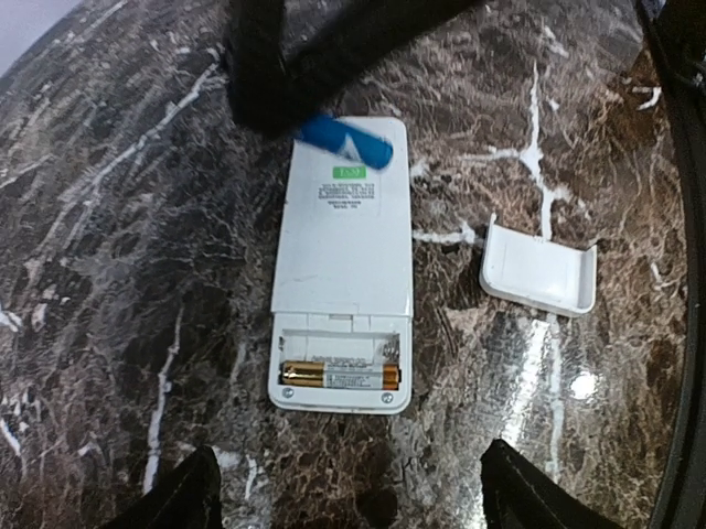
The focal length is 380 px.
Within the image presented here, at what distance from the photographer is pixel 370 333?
5.49 inches

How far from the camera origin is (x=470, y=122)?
0.199 metres

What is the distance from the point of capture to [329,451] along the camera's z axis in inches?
5.31

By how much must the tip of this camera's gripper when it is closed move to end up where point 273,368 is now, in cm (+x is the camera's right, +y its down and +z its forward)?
(-2.9, -1.6, 4.4)

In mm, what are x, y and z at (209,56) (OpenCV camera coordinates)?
(-102, -158, 243)

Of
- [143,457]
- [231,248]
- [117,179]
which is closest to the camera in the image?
[143,457]

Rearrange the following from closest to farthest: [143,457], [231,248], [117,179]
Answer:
[143,457] < [231,248] < [117,179]

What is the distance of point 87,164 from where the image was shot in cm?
20.7

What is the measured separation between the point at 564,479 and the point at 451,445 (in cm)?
5.4

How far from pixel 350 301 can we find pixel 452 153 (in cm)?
10.3

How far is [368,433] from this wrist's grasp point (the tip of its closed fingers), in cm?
4.7

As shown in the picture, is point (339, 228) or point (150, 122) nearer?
point (339, 228)

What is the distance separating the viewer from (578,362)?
141 millimetres

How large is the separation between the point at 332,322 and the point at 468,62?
20.1cm

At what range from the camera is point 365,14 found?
76mm

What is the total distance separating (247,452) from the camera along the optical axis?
13.6cm

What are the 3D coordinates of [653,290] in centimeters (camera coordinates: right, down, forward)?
(16.1, 1.3, 15.1)

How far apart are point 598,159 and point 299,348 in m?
0.200

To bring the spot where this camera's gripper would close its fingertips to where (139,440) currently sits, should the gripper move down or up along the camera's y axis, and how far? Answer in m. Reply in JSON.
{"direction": "down", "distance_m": 0.023}

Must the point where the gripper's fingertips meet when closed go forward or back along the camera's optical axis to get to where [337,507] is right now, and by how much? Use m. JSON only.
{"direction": "forward", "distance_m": 0.033}

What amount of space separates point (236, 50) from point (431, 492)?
0.512 ft

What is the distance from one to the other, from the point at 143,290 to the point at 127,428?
6.7cm

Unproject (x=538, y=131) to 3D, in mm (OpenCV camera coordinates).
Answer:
(116, -80, 195)

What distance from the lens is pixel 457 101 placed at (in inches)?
8.13

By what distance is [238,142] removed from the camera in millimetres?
202

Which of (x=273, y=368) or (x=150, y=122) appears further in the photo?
(x=150, y=122)

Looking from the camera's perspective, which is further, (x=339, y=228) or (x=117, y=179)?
(x=117, y=179)
